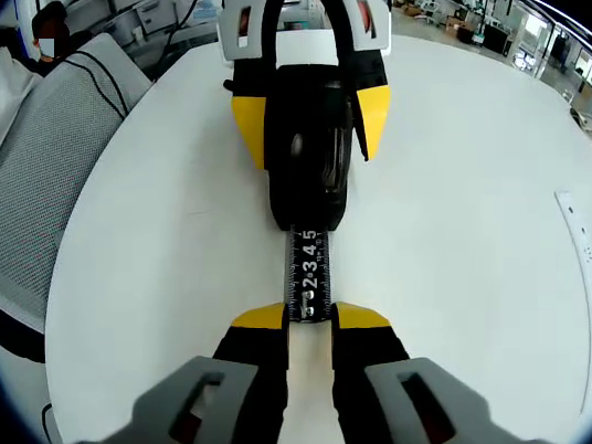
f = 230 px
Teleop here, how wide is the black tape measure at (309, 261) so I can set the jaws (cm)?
2.3 centimeters.
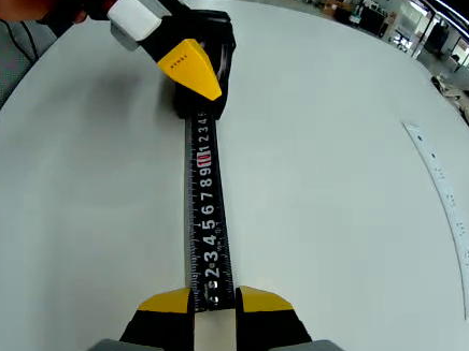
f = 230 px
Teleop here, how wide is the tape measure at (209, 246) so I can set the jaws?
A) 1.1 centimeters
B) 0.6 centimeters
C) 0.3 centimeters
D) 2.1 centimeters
D
